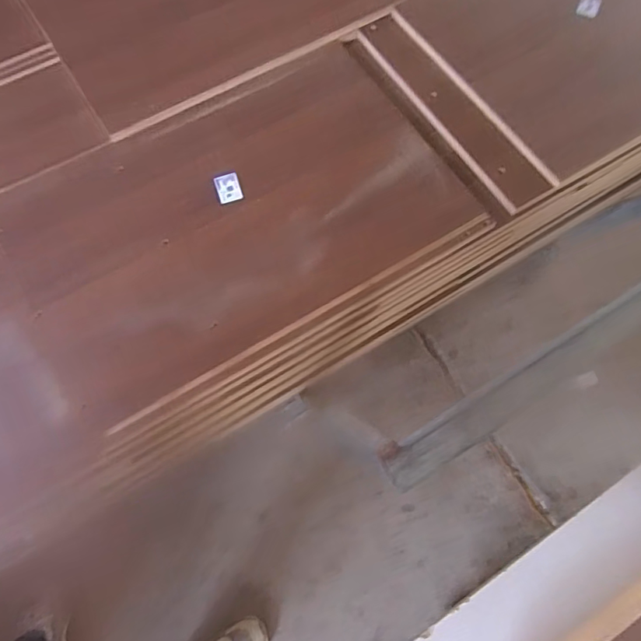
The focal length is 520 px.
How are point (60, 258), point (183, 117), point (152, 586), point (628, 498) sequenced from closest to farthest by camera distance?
point (628, 498), point (60, 258), point (183, 117), point (152, 586)

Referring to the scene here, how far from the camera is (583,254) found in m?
1.587

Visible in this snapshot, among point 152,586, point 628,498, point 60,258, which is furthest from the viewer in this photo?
point 152,586

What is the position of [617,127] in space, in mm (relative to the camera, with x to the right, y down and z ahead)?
(571, -367, 986)

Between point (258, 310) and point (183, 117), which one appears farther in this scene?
point (183, 117)

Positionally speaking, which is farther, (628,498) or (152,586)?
(152,586)

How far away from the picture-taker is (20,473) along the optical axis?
84.4 centimetres

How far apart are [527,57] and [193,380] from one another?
0.912m

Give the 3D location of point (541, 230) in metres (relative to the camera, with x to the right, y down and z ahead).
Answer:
(0.473, -0.189, 1.089)

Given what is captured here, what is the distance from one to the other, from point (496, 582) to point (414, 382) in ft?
2.504

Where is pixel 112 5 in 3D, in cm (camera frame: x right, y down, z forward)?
(-44.0, -66.8, 120.5)

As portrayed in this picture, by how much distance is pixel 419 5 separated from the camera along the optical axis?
115.7cm

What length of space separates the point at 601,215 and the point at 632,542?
80.7cm

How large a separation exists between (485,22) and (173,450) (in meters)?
1.066

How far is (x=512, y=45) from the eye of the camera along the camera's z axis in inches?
42.45

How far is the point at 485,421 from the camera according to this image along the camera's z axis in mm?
1376

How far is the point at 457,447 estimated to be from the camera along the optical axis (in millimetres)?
1386

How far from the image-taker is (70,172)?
1038 millimetres

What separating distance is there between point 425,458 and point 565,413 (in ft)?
1.309

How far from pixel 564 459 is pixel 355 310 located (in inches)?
32.21

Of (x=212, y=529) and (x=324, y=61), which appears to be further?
(x=212, y=529)

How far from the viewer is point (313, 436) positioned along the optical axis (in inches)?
55.79

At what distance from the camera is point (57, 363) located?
89.9 cm
